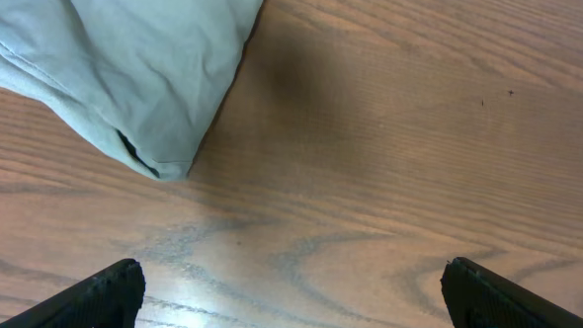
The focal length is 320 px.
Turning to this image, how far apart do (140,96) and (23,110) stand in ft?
0.390

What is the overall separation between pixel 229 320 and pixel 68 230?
14.1 centimetres

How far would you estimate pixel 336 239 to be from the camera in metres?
0.277

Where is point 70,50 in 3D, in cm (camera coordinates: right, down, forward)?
(-13.2, -6.8, 19.1)

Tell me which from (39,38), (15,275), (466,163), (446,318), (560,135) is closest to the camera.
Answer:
(39,38)

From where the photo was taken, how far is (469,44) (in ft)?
1.085

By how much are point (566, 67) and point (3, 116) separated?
0.541 metres

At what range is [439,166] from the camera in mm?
304

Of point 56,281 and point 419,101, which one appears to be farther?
point 419,101

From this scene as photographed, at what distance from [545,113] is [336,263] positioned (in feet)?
0.911

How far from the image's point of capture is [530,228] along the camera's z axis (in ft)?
1.020

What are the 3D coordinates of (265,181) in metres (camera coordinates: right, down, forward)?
(-0.022, 0.015, 0.273)

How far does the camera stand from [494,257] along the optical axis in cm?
30.0

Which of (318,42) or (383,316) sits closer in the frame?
(383,316)

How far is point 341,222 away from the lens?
279 millimetres

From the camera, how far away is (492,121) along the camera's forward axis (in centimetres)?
32.2

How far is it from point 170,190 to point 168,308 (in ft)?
0.299

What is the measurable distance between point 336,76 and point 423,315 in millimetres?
228

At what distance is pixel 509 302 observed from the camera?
68 mm

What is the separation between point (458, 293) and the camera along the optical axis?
0.288 ft

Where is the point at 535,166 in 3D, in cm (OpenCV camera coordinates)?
(24.9, 0.2, 32.3)

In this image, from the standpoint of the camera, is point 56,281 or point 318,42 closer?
point 56,281

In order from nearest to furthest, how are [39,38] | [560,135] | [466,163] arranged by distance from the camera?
[39,38] → [466,163] → [560,135]
